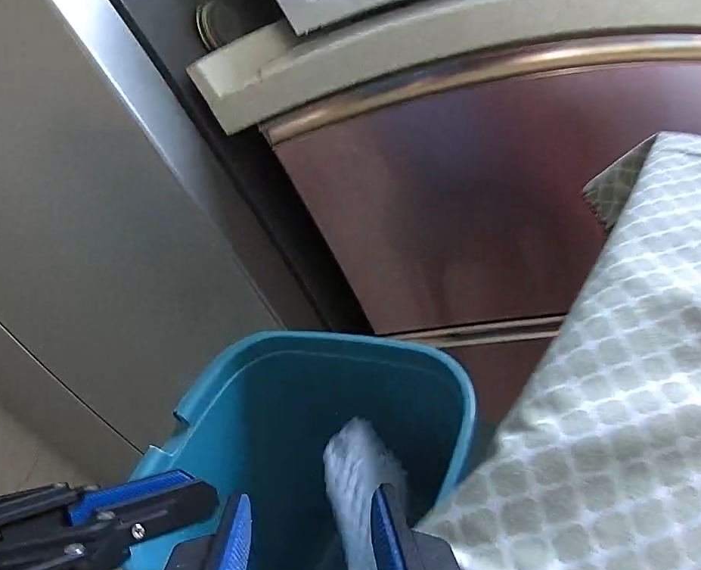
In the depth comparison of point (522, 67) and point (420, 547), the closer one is point (420, 547).
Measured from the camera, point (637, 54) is 32.3 cm away.
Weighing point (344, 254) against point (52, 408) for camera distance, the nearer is point (344, 254).
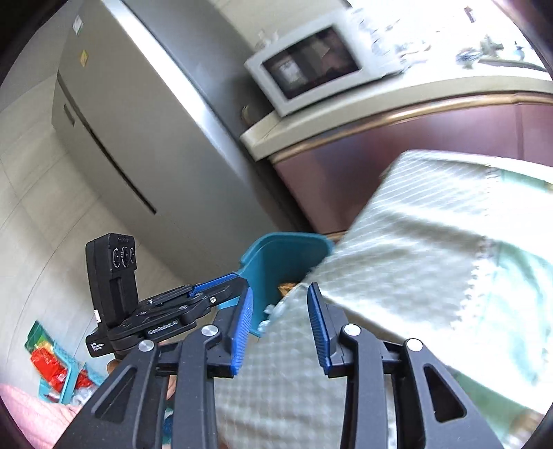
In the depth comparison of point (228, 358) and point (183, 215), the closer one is point (228, 358).
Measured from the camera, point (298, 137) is 49.4 cm away.
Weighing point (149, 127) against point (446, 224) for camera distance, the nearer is point (446, 224).
